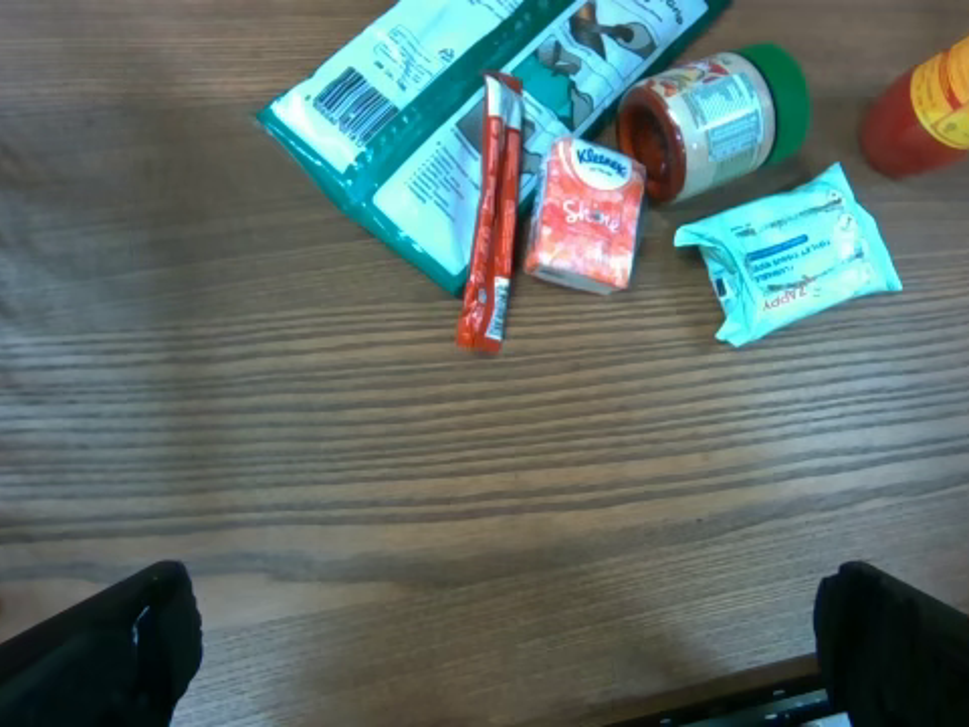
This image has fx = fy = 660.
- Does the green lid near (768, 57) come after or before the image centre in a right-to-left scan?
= before
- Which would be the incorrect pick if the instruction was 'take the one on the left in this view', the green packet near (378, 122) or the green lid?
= the green lid
